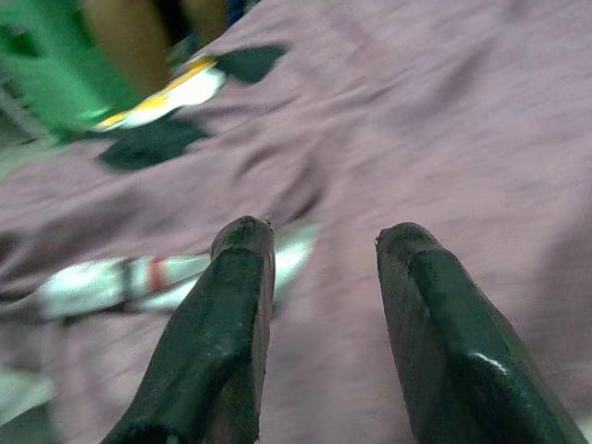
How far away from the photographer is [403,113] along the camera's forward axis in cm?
26.6

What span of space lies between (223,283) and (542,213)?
6.61 inches

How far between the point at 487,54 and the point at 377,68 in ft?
0.28

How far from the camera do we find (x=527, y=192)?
189 millimetres

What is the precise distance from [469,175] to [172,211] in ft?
0.54

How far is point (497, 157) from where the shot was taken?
0.22 m

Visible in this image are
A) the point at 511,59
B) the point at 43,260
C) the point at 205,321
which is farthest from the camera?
the point at 511,59

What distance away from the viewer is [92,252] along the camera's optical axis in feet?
0.67

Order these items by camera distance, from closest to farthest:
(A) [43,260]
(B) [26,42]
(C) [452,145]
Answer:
1. (A) [43,260]
2. (C) [452,145]
3. (B) [26,42]

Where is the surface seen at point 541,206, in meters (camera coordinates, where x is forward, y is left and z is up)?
(0.178, -0.117, 0.005)

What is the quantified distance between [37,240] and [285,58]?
26.7 centimetres

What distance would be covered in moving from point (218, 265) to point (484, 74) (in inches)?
11.05

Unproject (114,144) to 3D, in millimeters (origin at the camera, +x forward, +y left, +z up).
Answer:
(289, 139, 56)

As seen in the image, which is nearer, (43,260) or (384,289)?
(384,289)

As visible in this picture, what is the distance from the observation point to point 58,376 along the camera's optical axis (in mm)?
176

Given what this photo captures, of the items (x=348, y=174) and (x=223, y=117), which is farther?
(x=223, y=117)

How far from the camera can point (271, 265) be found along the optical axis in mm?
89

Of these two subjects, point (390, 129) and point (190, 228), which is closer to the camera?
point (190, 228)

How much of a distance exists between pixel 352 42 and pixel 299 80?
3.33 inches

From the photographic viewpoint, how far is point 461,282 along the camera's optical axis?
0.220ft

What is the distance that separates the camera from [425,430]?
6.9cm

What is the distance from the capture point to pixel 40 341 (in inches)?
7.32

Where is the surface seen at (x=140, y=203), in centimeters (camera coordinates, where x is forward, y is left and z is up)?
(19.6, 8.0, 0.7)
